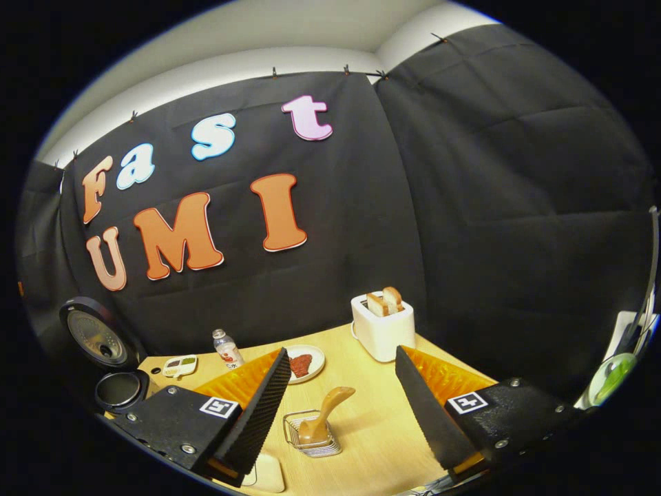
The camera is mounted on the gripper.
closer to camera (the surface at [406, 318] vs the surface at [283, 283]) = The surface at [406, 318].
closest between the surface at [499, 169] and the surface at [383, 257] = The surface at [499, 169].
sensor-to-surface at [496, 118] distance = 42.2 centimeters.
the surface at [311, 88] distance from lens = 73.7 centimeters.
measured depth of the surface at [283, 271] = 77.5 centimeters.
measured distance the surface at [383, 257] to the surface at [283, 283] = 41.0 centimeters.
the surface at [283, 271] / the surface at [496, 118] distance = 94.8 centimeters.
